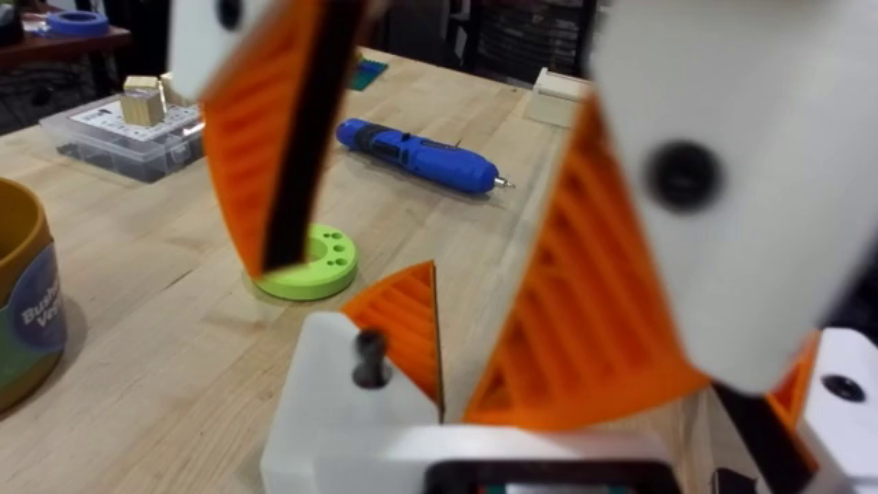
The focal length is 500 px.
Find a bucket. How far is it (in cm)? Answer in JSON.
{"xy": [25, 309], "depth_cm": 26.6}
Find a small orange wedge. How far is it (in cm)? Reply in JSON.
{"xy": [399, 330], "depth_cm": 18.1}
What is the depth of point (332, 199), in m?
0.526
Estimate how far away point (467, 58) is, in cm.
191.5
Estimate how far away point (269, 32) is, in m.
0.148
